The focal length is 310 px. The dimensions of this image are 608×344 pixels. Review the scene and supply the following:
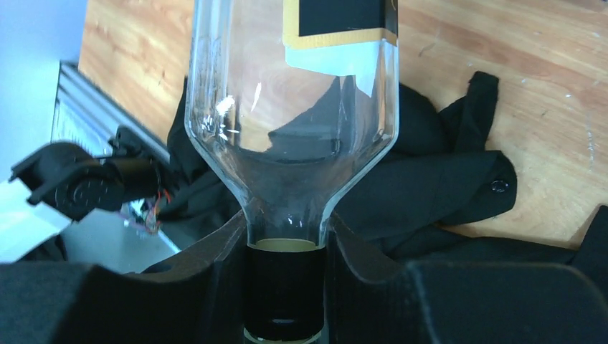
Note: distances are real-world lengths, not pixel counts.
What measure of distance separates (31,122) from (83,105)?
5.05 inches

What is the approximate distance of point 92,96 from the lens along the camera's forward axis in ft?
1.715

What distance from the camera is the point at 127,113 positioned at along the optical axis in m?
0.484

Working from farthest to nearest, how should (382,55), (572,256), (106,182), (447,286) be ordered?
(106,182)
(572,256)
(382,55)
(447,286)

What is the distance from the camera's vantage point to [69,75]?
0.551 m

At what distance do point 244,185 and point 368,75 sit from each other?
0.162ft

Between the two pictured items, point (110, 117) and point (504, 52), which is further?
point (110, 117)

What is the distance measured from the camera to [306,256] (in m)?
0.097

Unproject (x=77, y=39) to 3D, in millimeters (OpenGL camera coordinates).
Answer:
(-405, 237, -550)

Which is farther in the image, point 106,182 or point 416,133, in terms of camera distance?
point 106,182

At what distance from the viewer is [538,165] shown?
0.757 ft

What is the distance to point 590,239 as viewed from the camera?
211 mm

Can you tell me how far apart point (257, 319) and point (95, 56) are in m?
0.573

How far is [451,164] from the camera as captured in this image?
218mm

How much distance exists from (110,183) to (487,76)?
39.7 cm

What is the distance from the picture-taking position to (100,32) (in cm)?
48.9

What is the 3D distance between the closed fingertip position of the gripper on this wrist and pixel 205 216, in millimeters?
233

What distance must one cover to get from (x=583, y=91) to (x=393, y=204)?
151 millimetres

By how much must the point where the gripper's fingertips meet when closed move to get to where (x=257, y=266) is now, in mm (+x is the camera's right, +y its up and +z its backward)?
(-8, -11, 52)

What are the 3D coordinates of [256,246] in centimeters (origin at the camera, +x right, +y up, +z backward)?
(-1.5, -2.5, -10.1)

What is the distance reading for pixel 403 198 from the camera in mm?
238

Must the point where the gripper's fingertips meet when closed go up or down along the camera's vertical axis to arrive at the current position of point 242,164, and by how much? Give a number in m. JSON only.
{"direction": "up", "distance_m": 0.021}

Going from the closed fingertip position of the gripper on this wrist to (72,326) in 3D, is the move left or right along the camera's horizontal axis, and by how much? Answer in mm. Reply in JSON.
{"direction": "left", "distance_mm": 19}

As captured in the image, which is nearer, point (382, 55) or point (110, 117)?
point (382, 55)

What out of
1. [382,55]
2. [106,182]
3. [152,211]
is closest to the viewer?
[382,55]

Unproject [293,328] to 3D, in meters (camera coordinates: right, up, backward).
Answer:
(-0.002, -0.049, -0.095)

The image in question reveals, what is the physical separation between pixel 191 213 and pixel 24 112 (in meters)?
0.457
